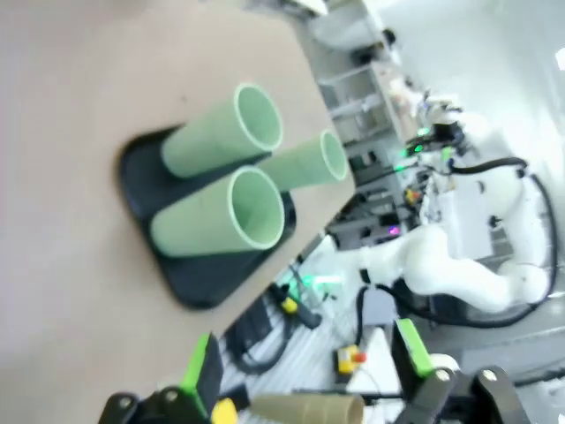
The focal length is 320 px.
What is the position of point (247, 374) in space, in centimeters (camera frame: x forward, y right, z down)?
(66.7, -8.0, 35.8)

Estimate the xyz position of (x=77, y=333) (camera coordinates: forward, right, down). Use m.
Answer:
(0.284, -0.224, 0.127)

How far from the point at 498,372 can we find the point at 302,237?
60.1 cm

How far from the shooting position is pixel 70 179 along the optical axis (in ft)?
1.027

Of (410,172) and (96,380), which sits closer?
(96,380)

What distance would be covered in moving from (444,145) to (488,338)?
8.979 ft

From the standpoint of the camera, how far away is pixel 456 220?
1984mm

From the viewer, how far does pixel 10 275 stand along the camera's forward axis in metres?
0.236

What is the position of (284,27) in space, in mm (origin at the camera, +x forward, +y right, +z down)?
(856, 6, -573)

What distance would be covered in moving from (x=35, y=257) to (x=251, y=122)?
1.023 feet

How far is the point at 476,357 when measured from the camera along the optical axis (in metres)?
2.415

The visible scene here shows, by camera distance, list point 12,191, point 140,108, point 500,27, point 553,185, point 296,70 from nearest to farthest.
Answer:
point 12,191 → point 140,108 → point 296,70 → point 500,27 → point 553,185

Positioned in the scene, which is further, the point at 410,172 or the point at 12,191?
the point at 410,172

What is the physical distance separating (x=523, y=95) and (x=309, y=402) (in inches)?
176.65

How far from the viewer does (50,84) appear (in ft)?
0.980

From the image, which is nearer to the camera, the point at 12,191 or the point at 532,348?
the point at 12,191

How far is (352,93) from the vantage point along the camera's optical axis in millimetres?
3491

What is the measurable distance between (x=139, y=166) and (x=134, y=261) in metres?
0.127

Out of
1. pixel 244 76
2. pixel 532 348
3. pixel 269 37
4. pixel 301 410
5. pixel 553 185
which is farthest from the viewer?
pixel 553 185

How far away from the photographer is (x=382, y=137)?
2.130 meters

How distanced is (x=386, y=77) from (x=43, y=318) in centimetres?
206.9

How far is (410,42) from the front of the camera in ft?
12.088

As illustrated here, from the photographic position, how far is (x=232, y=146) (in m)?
0.356
